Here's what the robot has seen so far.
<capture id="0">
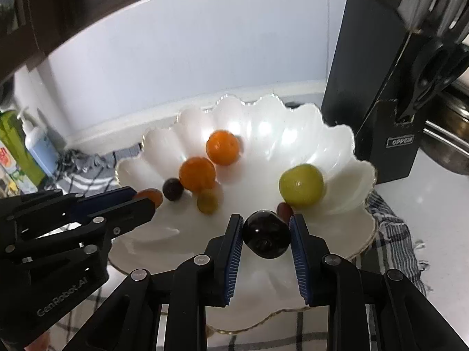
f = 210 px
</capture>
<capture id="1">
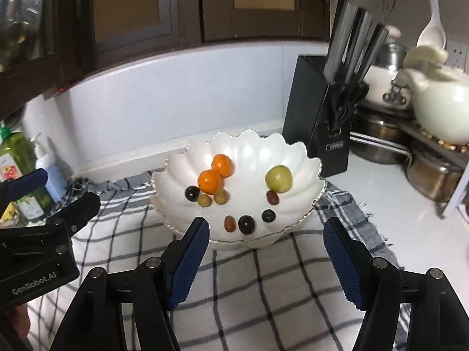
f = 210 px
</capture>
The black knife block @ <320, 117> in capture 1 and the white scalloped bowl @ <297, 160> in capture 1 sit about 90 millimeters from each other.
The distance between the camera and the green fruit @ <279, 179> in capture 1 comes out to 357 millimeters.
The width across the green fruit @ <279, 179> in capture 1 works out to 47 millimeters.
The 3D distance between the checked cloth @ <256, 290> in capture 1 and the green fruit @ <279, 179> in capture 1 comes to 185 millimeters.
